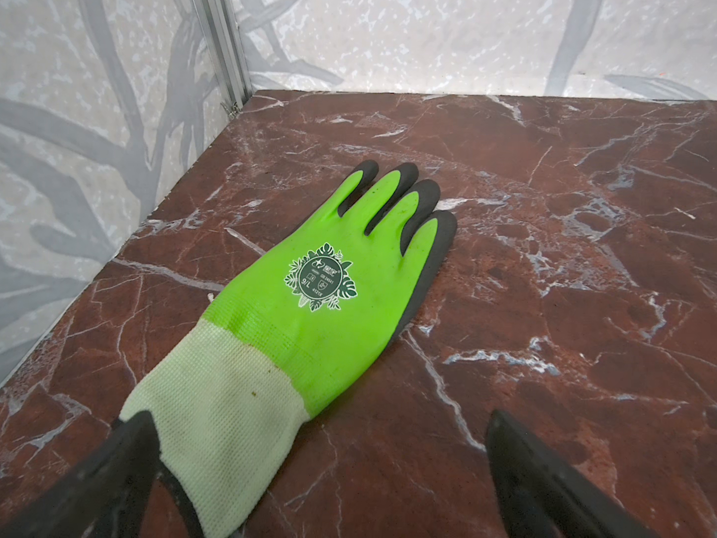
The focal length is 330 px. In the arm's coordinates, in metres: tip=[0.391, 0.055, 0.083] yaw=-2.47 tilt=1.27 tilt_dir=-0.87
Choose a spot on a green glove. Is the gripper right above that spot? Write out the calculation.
Green glove: at (310, 293)
Going straight down, the gripper lands at: (336, 495)
Error right in the picture ≈ -0.010 m
Error up in the picture ≈ 0.092 m
Picture right, in the arm's axes = (cos(yaw), sin(yaw)) = (cos(-2.47), sin(-2.47)) = (-0.783, -0.622)
Picture up, in the arm's axes = (-sin(yaw), cos(yaw)) = (0.622, -0.783)
Move = error right × picture right + error up × picture up = -0.010 × (-0.783, -0.622) + 0.092 × (0.622, -0.783) = (0.065, -0.066) m
Target = tip + move = (0.391, 0.055) + (0.065, -0.066) = (0.456, -0.011) m
Length of the move = √(0.065² + (-0.066)²) = 0.093 m
Lined up (within 0.02 m)? 0.093 ≥ 0.02, so no
